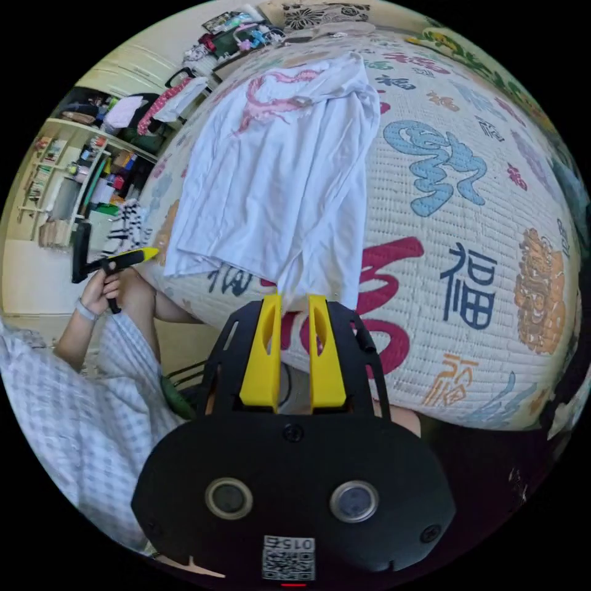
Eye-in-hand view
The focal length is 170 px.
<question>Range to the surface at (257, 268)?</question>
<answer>Approx. 22.4 centimeters.</answer>
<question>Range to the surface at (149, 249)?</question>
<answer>Approx. 31.8 centimeters.</answer>
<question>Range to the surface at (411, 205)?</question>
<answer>Approx. 15.7 centimeters.</answer>
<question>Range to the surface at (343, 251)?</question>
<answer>Approx. 18.6 centimeters.</answer>
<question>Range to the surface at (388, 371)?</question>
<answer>Approx. 15.9 centimeters.</answer>
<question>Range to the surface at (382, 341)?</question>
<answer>Approx. 16.5 centimeters.</answer>
